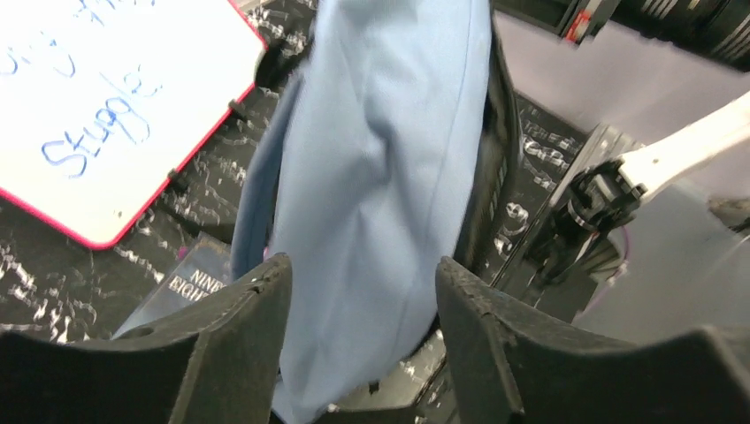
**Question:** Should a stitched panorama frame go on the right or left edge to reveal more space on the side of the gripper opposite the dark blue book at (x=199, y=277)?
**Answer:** right

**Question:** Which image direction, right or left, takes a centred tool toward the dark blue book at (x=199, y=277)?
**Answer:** left

